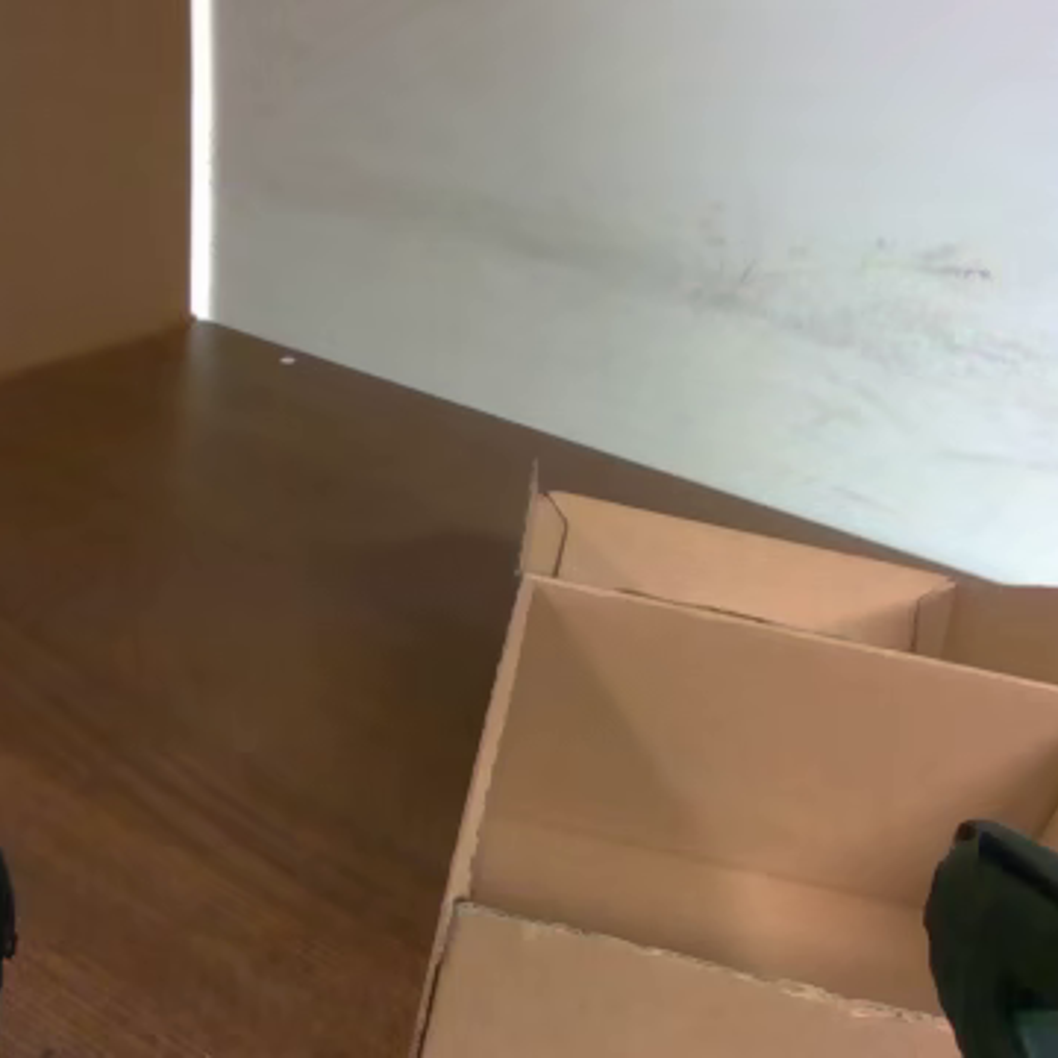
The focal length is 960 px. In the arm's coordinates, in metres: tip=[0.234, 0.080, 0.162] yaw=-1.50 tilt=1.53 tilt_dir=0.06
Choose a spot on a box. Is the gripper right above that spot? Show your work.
Box: pixel (783, 703)
Spot straight below the gripper: below the picture
Gap right in the picture ≈ 0.112 m
Gap up in the picture ≈ 0.174 m
Picture right, in the arm's axes = (cos(yaw), sin(yaw)) = (cos(-1.50), sin(-1.50)) = (0.071, -0.997)
Picture up, in the arm's axes = (-sin(yaw), cos(yaw)) = (0.997, 0.071)
Move = gap right * picture right + gap up * picture up = 0.112 * (0.071, -0.997) + 0.174 * (0.997, 0.071) = (0.181, -0.099) m
Goal = tip + move = (0.234, 0.080) + (0.181, -0.099) = (0.415, -0.019) m
Length of the move = sqrt(0.181^2 + (-0.099)^2) = 0.206 m
Lined up (within 0.02 m)? 0.206 >= 0.02, so no
